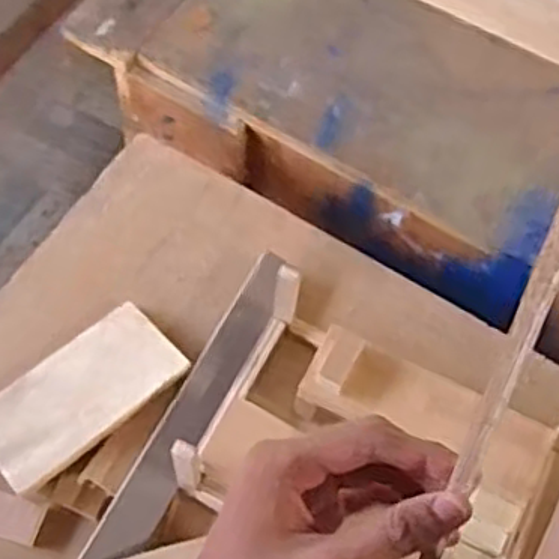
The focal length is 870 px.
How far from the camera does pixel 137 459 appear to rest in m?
0.763

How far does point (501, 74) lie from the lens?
3.313ft

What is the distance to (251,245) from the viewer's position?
892mm

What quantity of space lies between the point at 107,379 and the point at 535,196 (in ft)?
1.573

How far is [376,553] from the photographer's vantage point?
33.7 cm

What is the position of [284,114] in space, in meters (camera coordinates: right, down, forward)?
(0.004, -0.173, 0.961)

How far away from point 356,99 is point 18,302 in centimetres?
43.0

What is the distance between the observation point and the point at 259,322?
0.805m

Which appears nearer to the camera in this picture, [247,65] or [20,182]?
[247,65]

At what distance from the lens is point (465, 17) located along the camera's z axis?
106.0cm

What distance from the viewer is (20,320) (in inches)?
33.17

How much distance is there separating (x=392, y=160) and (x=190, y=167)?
213 mm

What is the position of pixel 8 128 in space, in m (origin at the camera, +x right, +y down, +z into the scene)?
(-0.579, -0.316, 1.867)

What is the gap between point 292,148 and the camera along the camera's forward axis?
0.952 m

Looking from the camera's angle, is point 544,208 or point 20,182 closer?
point 544,208

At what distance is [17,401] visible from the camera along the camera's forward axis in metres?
0.781

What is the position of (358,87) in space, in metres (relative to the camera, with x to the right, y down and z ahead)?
(0.085, -0.208, 1.001)

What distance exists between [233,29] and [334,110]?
0.155m

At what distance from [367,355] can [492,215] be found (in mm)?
243
